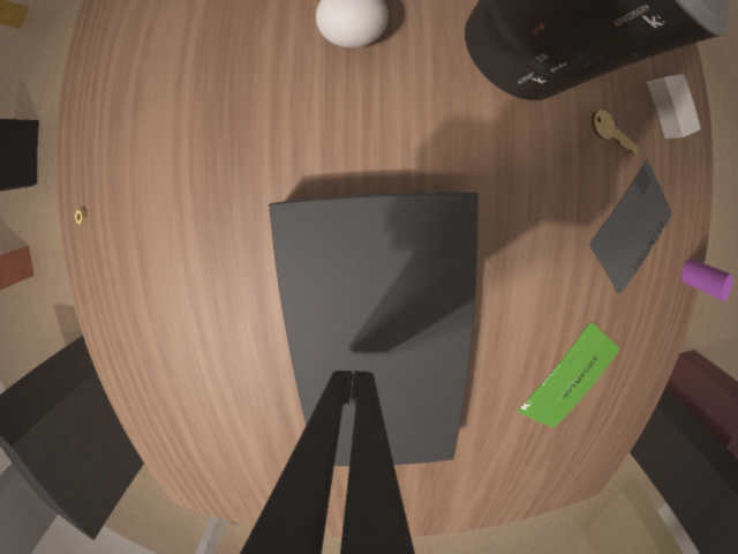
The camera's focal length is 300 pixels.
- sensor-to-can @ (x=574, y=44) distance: 2.5 in
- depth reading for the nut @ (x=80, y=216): 5.9 in
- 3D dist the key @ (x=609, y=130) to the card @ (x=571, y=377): 6.9 in
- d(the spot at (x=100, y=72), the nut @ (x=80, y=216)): 4.4 in
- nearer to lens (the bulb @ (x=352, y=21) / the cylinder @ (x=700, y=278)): the bulb
